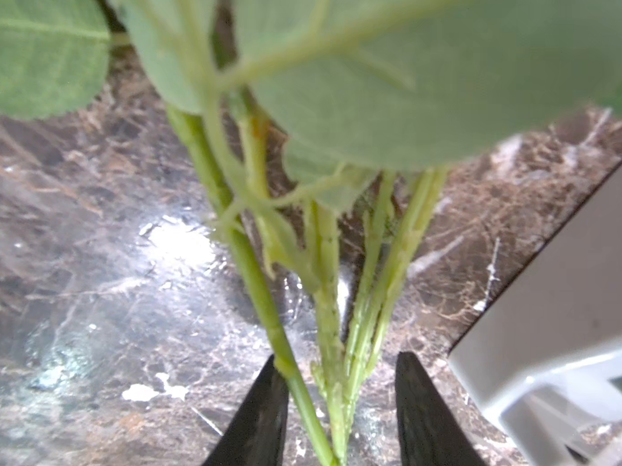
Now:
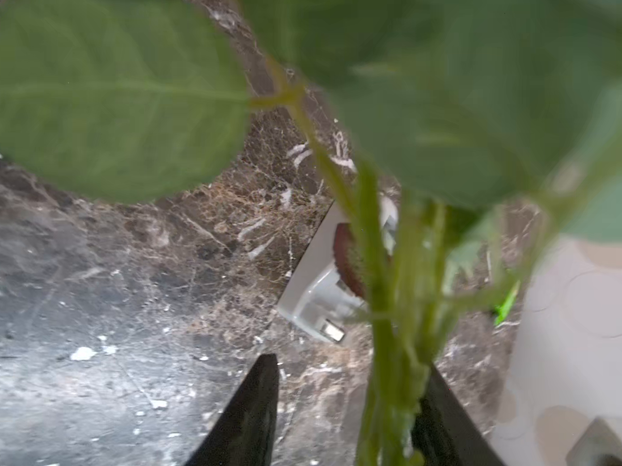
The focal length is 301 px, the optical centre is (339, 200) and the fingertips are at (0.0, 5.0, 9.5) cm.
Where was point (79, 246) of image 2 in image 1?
[95, 240]
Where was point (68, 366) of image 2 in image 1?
[122, 405]
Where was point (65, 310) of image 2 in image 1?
[100, 336]
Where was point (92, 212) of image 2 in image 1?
[104, 178]
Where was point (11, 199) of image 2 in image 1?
out of view
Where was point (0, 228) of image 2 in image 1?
out of view
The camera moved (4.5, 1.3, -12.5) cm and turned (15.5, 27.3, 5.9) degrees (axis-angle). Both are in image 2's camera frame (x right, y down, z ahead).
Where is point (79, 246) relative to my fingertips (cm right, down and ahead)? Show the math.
In image 1: (95, 240)
Lens distortion: small
Without the rotation = (95, 240) rotated by (-15.5, -27.3, -5.9) degrees = (-428, 495)
Shift in x = -428 - 79 = -507 px
Pixels from centre = -428 - 339 = -767 px
Depth = (focal length * move right - pixels from centre * move ahead) / shift = (301 * 4.5 - (-767) * (-12.5)) / (-507) = (1354.5 - 9587.5) / (-507) = -8233 / (-507) = 16.2 cm
Right of the camera: about -14.0 cm
Down from the camera: about 2.3 cm
From the fingertips = (right, down, depth) - fingertips = (-14.0, 2.3, 16.2) - (0.0, 5.0, 9.5) = (-14.0, -2.7, 6.7) cm
Between the fingers? no
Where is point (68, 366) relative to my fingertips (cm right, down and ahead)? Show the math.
In image 1: (122, 405)
Lens distortion: small
Without the rotation = (122, 405) rotated by (-15.5, -27.3, -5.9) degrees = (-471, 1003)
Shift in y = 1003 - 366 = 637 px
Pixels from centre = 1003 - 200 = 803 px
Depth = (focal length * move down - pixels from centre * move ahead) / shift = (301 * 1.3 - 803 * (-12.5)) / 637 = (391.3 - (-10037.5)) / 637 = 10428.8 / 637 = 16.4 cm
Right of the camera: about -14.9 cm
Down from the camera: about 8.6 cm
From the fingertips = (right, down, depth) - fingertips = (-14.9, 8.6, 16.4) - (0.0, 5.0, 9.5) = (-14.9, 3.6, 6.9) cm
Between the fingers? no
